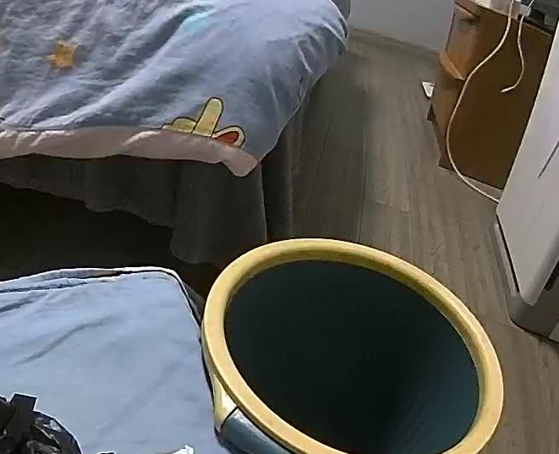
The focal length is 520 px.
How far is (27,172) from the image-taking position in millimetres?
672

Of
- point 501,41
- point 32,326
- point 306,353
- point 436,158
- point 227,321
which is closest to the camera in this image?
point 32,326

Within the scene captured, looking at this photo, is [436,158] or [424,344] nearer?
[424,344]

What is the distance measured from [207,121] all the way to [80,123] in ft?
0.529

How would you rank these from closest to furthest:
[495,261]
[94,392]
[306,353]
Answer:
[94,392]
[306,353]
[495,261]

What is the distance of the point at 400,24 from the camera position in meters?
2.855

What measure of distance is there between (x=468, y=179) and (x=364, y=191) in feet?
1.436

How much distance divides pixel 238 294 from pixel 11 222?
605 mm

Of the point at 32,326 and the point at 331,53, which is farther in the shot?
the point at 331,53

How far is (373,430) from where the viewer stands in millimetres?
560

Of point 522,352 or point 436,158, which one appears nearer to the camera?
point 522,352

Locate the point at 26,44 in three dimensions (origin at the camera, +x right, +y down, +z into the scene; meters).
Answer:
(-0.301, -0.246, 0.579)

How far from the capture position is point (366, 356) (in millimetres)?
542

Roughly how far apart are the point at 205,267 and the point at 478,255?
0.646m

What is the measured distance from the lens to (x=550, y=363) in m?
0.870

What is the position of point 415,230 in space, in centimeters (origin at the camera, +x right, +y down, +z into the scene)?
(30.3, -0.1, 113.1)

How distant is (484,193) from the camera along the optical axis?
1418 mm

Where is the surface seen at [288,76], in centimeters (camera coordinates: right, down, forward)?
(1.4, -14.2, 48.1)

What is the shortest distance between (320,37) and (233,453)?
398mm

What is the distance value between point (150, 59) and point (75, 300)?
0.878 feet

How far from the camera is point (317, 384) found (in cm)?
56.9

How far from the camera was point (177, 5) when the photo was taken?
0.516 m

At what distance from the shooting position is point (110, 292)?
16.48 inches
